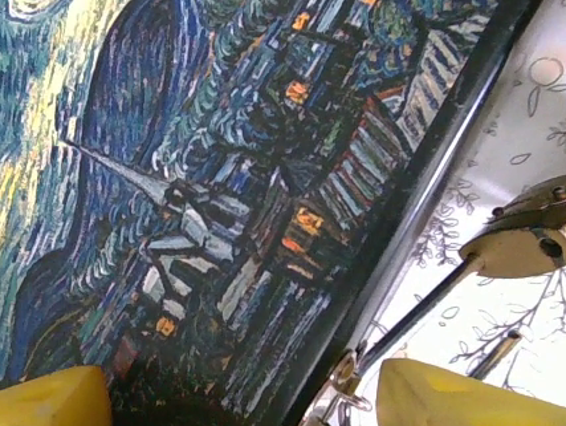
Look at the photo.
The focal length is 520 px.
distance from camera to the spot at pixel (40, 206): 0.104 meters.
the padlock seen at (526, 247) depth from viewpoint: 0.119 meters.
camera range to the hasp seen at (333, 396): 0.094 meters.
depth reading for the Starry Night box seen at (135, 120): 0.100 meters.
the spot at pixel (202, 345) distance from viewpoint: 0.088 meters.
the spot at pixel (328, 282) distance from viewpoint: 0.085 meters.
